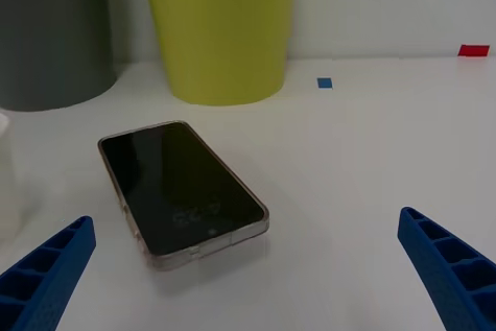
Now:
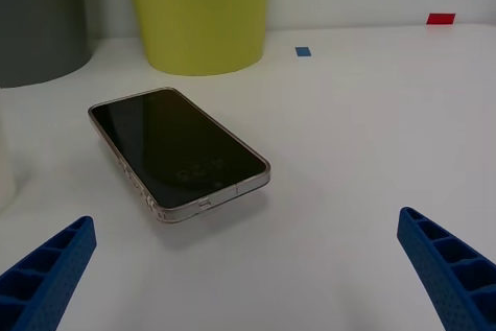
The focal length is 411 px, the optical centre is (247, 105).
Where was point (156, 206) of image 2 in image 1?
[146, 252]
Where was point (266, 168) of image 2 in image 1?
[264, 216]
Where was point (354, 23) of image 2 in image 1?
[381, 53]
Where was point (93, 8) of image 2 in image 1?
[120, 34]
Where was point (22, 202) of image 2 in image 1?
[27, 232]
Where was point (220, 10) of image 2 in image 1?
[239, 42]
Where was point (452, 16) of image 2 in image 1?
[486, 47]
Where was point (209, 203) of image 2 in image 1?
[199, 252]
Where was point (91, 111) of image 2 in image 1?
[101, 143]
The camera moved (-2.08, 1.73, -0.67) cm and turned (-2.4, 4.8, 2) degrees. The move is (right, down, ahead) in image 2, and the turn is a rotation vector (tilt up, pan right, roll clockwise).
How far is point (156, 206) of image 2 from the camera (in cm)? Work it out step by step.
Match in image 1: (146, 252)
Lens distortion: small
Without the rotation = (146, 252) rotated by (2.4, -4.8, -2) degrees = (115, 240)
Shift in x = 115 − 156 = -41 px
Pixels from centre = 115 − 247 = -132 px
Depth = (focal length × move right − pixels from centre × move ahead) / shift = (411 × (-2.08) − (-132) × (-0.67)) / (-41) = (-854.88 − 88.44) / (-41) = -943.32 / (-41) = 23.0 cm
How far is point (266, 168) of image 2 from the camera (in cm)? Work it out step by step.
Match in image 1: (264, 216)
Lens distortion: small
Without the rotation = (264, 216) rotated by (2.4, -4.8, -2) degrees = (233, 198)
Shift in x = 233 − 266 = -33 px
Pixels from centre = 233 − 247 = -14 px
Depth = (focal length × move right − pixels from centre × move ahead) / shift = (411 × (-2.08) − (-14) × (-0.67)) / (-33) = (-854.88 − 9.38) / (-33) = -864.26 / (-33) = 26.2 cm
